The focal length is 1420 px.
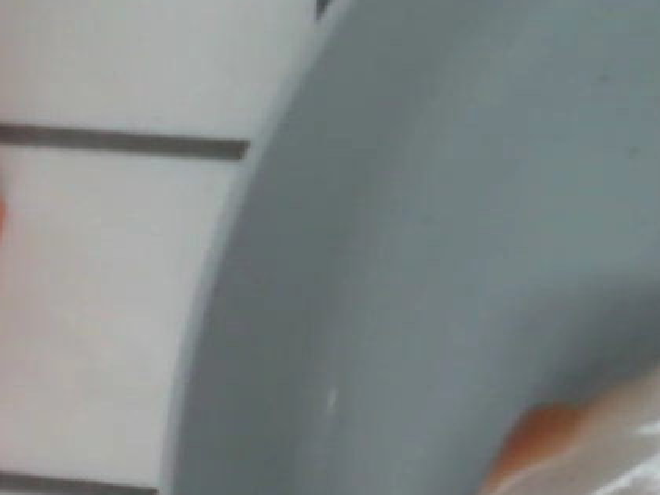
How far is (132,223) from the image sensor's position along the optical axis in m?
0.168

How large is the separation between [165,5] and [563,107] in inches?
1.87

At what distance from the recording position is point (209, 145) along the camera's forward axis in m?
0.162

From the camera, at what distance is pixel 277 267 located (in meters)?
0.147

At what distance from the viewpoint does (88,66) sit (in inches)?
6.60

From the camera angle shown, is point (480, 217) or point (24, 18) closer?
point (480, 217)

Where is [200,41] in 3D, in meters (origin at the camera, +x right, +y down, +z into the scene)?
(-0.014, -0.023, 0.161)

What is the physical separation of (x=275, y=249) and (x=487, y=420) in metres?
0.029

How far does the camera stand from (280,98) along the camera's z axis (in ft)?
0.458

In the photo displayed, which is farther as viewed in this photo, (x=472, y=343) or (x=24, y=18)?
(x=24, y=18)

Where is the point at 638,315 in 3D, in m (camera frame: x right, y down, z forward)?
(0.031, 0.007, 0.144)

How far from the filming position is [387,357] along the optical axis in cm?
15.1

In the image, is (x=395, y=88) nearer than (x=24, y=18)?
Yes

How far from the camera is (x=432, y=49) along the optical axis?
14.1 cm

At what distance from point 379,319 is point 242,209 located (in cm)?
1.9

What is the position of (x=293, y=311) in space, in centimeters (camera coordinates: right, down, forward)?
(-0.4, 0.7, 14.9)

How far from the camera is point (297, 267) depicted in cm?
14.8

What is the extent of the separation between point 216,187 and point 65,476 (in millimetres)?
40

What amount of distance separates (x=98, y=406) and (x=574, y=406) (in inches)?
2.40

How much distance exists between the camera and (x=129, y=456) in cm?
17.2
